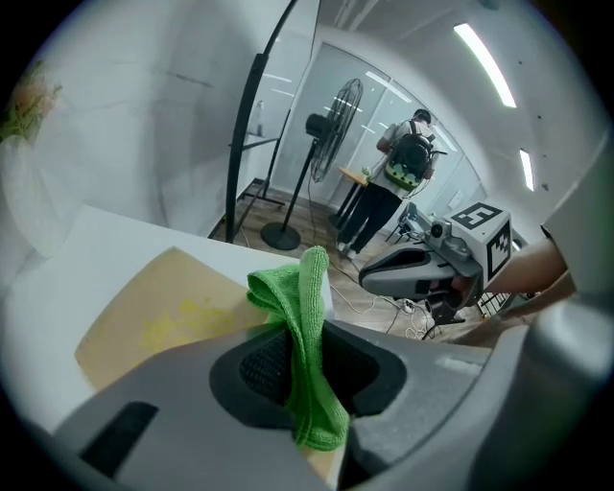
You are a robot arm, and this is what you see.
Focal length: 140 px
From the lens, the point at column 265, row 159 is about seven feet away.
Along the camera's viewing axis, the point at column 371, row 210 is five feet out.
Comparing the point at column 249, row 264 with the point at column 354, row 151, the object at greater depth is the point at column 354, row 151.
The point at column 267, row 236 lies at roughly five feet from the camera.
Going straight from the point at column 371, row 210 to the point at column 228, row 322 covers five feet.
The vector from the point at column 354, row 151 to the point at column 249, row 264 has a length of nine feet.
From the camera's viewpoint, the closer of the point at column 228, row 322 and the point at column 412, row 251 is the point at column 228, row 322.
